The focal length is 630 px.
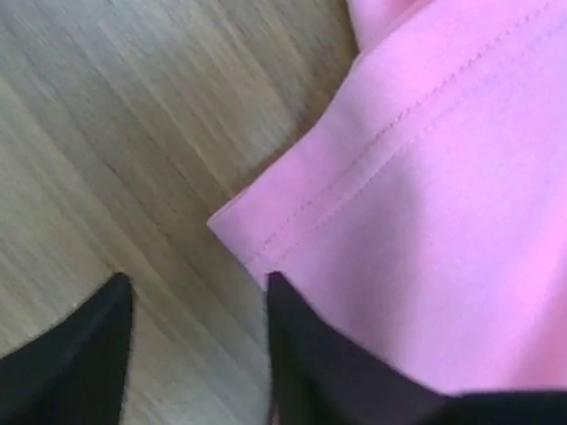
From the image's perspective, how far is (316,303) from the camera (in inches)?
6.91

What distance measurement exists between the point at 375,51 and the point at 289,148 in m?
0.038

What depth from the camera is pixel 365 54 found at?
0.496 ft

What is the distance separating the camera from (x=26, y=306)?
17.1cm

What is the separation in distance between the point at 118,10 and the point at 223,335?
94mm

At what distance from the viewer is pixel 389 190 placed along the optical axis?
0.158 meters

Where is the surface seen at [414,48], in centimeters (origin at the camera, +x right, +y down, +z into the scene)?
(3.0, -3.8, 14.9)

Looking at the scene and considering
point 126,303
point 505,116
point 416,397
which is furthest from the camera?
point 505,116

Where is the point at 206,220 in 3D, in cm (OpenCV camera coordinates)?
(-2.2, 0.2, 17.5)

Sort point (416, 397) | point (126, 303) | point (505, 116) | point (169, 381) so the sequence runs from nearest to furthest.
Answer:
point (416, 397)
point (126, 303)
point (505, 116)
point (169, 381)

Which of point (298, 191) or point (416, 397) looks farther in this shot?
point (298, 191)

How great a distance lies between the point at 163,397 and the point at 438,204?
0.313 ft

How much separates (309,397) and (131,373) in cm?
11.1

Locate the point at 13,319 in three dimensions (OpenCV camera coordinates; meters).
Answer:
(-0.076, 0.030, 0.171)

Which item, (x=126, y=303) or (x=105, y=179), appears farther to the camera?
(x=105, y=179)

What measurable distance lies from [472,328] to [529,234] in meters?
0.029

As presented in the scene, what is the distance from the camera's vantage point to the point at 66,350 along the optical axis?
0.095 meters

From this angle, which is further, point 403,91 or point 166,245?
point 166,245

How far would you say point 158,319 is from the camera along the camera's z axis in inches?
7.01

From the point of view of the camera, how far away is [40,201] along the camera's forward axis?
16.6 cm

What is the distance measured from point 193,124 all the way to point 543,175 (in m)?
0.091

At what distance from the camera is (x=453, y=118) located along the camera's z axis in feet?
0.503

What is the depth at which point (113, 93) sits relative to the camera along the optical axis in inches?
6.44
